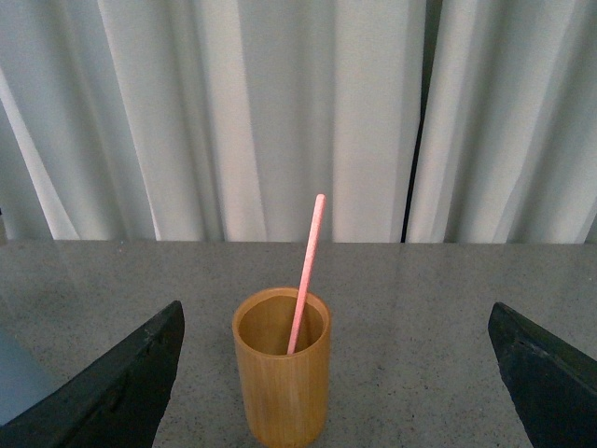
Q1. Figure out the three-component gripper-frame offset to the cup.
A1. Estimate: 1.9 centimeters to the left, 18.1 centimeters down and 11.2 centimeters forward.

